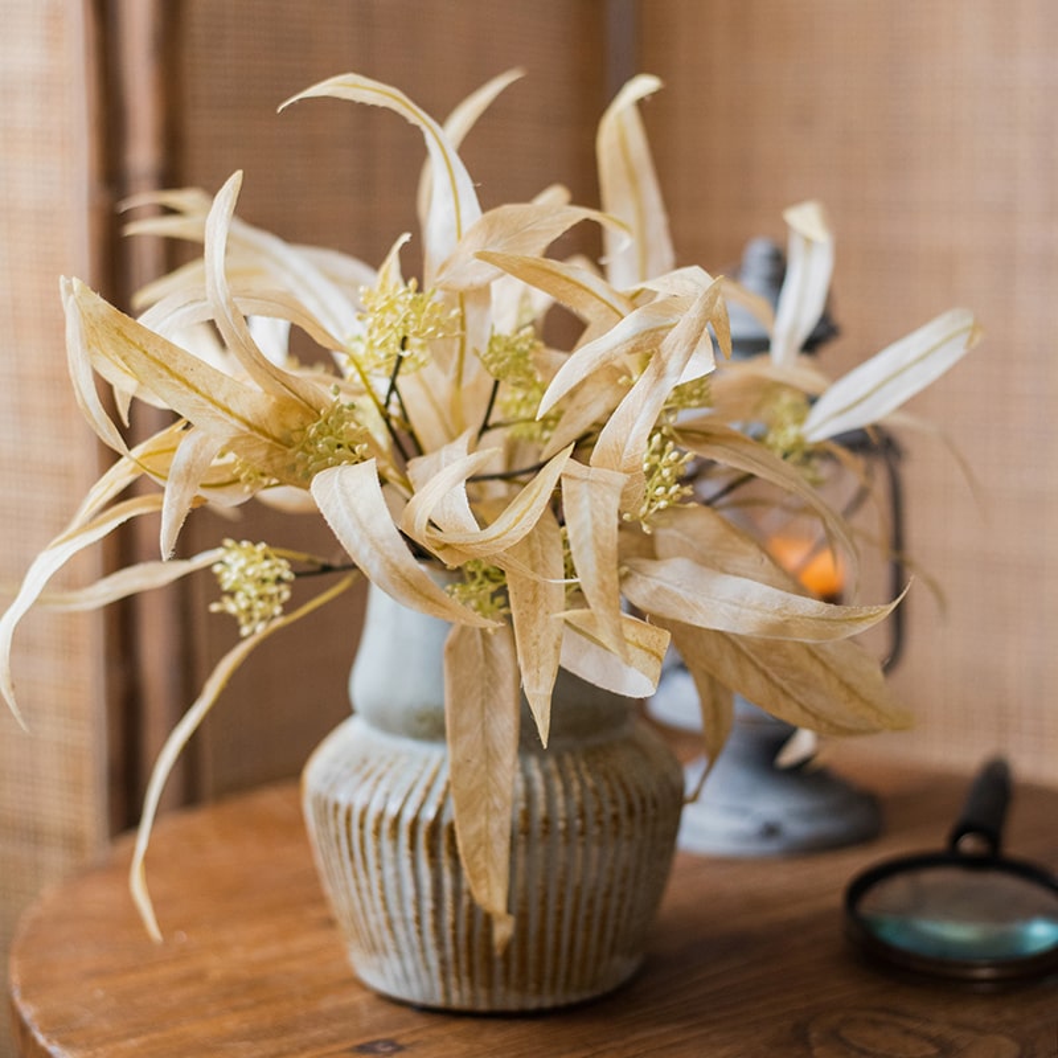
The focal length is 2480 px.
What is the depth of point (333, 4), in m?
1.570
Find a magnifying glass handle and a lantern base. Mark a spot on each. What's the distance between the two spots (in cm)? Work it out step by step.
Magnifying glass handle: pixel (984, 810), depth ≈ 122.4 cm
Lantern base: pixel (761, 787), depth ≈ 131.8 cm
Gap in the image plane ≈ 10.2 cm
Depth gap = 131.8 − 122.4 = 9.4 cm
Straight-line distance = √(gap in the image plane² + depth gap²) = √(10.2² + 9.4²) = 13.9 cm
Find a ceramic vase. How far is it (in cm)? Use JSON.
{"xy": [553, 835], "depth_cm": 104.3}
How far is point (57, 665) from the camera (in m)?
1.516
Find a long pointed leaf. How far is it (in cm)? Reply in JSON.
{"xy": [187, 733], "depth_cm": 107.4}
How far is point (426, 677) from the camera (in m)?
1.062
